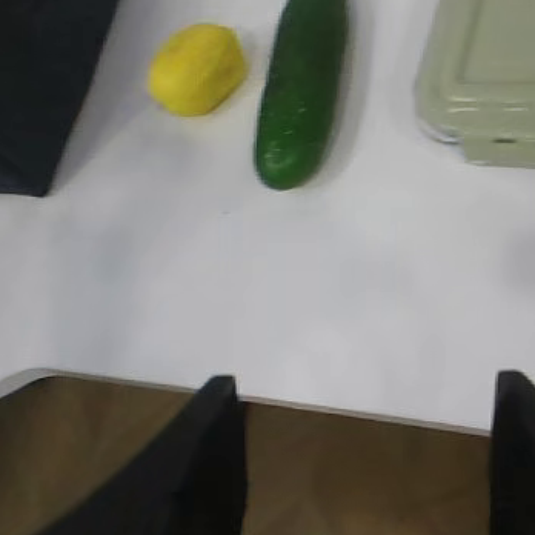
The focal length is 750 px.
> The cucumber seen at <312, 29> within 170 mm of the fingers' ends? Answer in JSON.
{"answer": false}
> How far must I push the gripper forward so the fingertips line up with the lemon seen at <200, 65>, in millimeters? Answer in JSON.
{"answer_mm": 391}
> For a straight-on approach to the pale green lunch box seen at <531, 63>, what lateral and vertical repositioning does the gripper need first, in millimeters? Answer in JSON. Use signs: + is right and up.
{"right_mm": 85, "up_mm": 13}
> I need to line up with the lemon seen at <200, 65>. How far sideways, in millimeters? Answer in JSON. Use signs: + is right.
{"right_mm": -94}
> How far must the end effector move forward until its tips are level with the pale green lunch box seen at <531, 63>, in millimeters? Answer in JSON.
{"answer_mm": 263}
